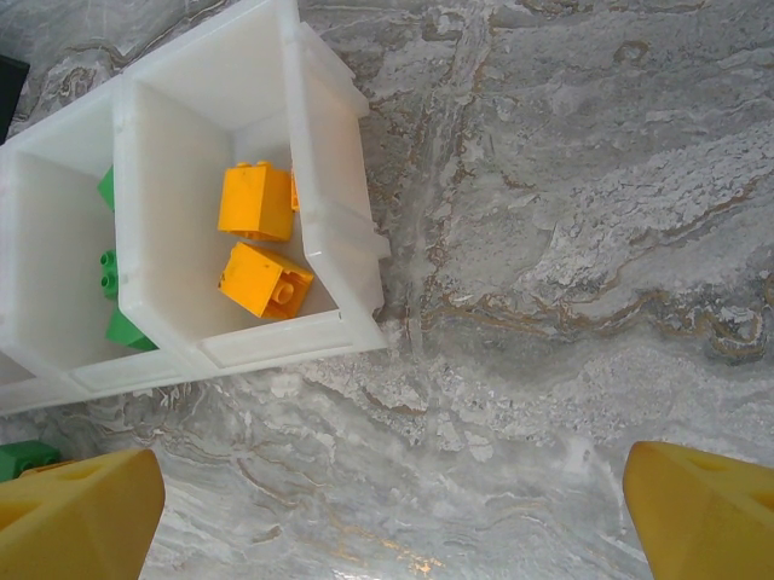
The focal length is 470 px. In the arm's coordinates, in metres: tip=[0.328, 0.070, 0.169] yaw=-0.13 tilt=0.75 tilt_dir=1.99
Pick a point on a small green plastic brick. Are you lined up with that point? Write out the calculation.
Small green plastic brick: pixel (22, 456)
Going straight down, the gripper lands at: (532, 411)
Offset right in the image ≈ -0.379 m
Offset up in the image ≈ -0.038 m
Image right, in the arm's axes = (cos(yaw), sin(yaw)) = (cos(-0.13), sin(-0.13)) = (0.992, -0.130)
Image up, in the arm's axes = (-sin(yaw), cos(yaw)) = (0.130, 0.992)
Move = offset right * image right + offset up * image up = -0.379 * (0.992, -0.130) + (-0.038) * (0.130, 0.992) = (-0.381, 0.012) m
Goal = tip + move = (0.328, 0.070) + (-0.381, 0.012) = (-0.053, 0.082) m
Length of the move = sqrt((-0.381)^2 + 0.012^2) = 0.381 m
Lined up (within 0.02 m)? 0.381 >= 0.02, so no
